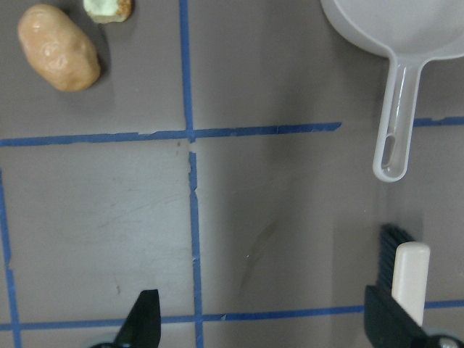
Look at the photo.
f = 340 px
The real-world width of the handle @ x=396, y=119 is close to 31 mm.
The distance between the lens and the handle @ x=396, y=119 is 341 mm.
